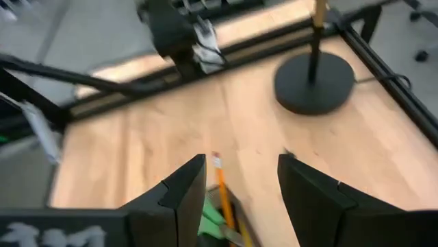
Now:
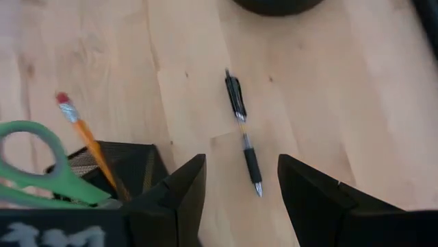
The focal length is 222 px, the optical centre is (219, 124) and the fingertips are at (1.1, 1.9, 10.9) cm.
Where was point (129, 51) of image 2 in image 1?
[217, 138]
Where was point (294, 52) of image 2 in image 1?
[330, 136]
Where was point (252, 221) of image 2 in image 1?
out of view
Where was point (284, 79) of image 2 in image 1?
[325, 153]
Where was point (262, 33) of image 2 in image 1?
[305, 126]
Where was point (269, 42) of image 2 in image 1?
[311, 131]
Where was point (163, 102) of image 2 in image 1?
[242, 170]
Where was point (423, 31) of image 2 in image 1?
[413, 123]
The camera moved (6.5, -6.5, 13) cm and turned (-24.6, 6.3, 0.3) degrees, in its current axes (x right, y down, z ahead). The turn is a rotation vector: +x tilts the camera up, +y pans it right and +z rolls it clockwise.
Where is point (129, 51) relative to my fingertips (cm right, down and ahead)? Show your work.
In image 1: (217, 138)
Lens distortion: small
With the camera's turn undone = (217, 138) rotated by (24.6, -6.3, -0.3) degrees = (191, 39)
Parallax in x = 191 − 129 = 62 px
Pixels from centre = 191 − 219 = -28 px
Depth = (focal length × move right − pixels from centre × move ahead) ÷ parallax = (222 × 6.5 − (-28) × 13) ÷ 62 = (1443 − (-364)) ÷ 62 = 1807 ÷ 62 = 29.1 cm
Right of the camera ≈ -11.9 cm
Down from the camera ≈ -9.6 cm
From the fingertips = (right, down, depth) − fingertips = (-11.9, -9.6, 29.1) − (1.1, 1.9, 10.9) = (-13.0, -11.5, 18.2) cm
Between the fingers? no
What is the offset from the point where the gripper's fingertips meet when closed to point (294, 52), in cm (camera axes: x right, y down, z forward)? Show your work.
In image 1: (330, 136)
Lens distortion: small, but the point shifts too little to triangulate reliably
Estimated depth ≈ 25.4 cm
Right of the camera = (x − centre x) × depth ÷ focal length = (294 − 219) × 25.4 ÷ 222 = 8.6 cm
Down from the camera = (y − centre y) × depth ÷ focal length = (52 − 124) × 25.4 ÷ 222 = -8.2 cm
From the fingertips = (right, down, depth) − fingertips = (8.6, -8.2, 25.4) − (1.1, 1.9, 10.9) = (7.5, -10.1, 14.5) cm
Between the fingers? no
